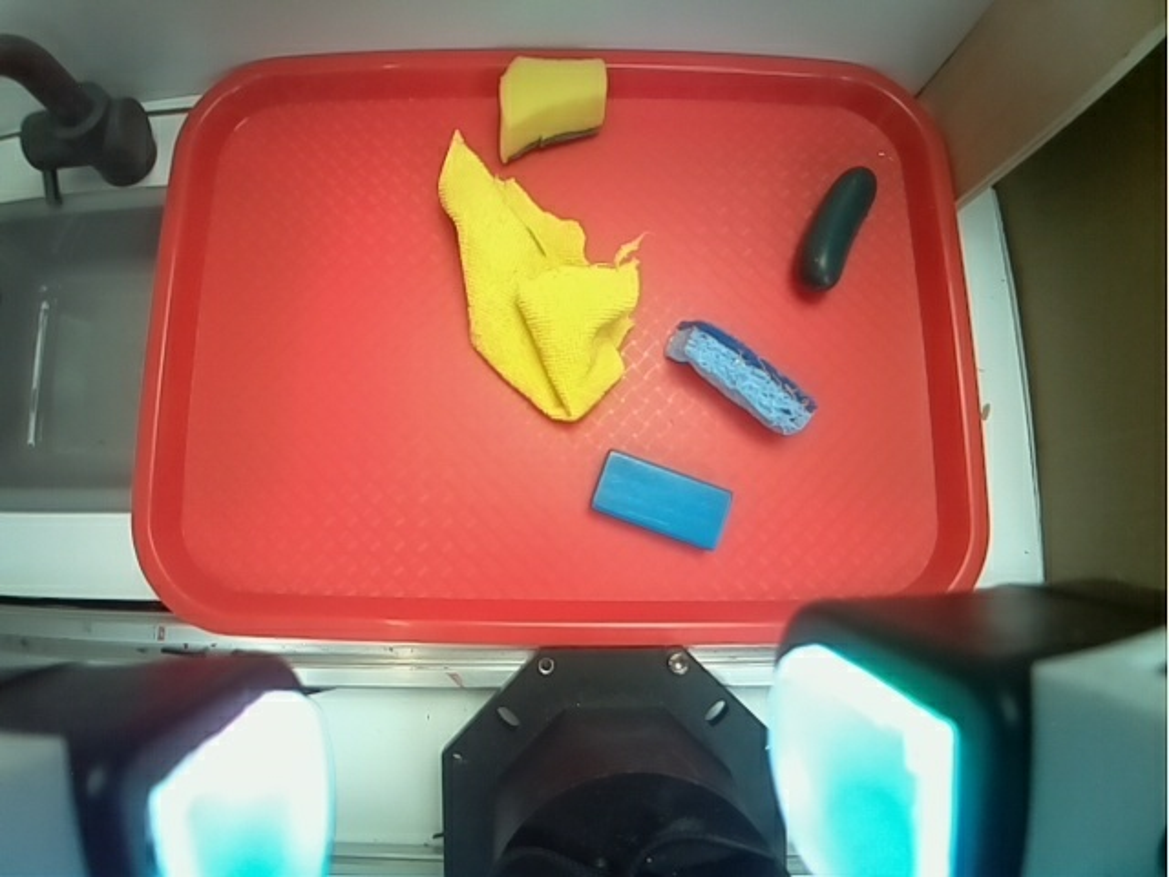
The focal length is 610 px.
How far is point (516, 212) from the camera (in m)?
0.280
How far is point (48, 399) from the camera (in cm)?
29.6
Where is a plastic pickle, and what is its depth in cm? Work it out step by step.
Location: (835, 227)
Opposite edges: (811, 217), (856, 237)
Size in the image = sqrt((856 - 811)^2 + (237 - 217)^2) = 49 px
Actual size: about 2.5 cm
Distance = focal length * actual size / size in the image = 610 * 2.5 / 49 = 31.1 cm
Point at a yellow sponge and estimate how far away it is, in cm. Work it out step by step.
Location: (552, 103)
Opposite edges: (499, 110), (605, 110)
Size in the image = 605 - 499 = 106 px
Actual size: about 5.4 cm
Distance = focal length * actual size / size in the image = 610 * 5.4 / 106 = 31.1 cm
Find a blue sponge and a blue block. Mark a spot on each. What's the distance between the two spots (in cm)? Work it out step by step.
Blue sponge: pixel (740, 379), depth: about 27.6 cm
Blue block: pixel (658, 499), depth: about 27.6 cm
Offset across the image: about 6.7 cm
Depth offset = 27.6 - 27.6 = 0.0 cm
Total distance = sqrt(offset across the image^2 + depth offset^2) = sqrt(6.7^2 + 0.0^2) = 6.7 cm
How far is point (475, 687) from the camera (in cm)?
27.8
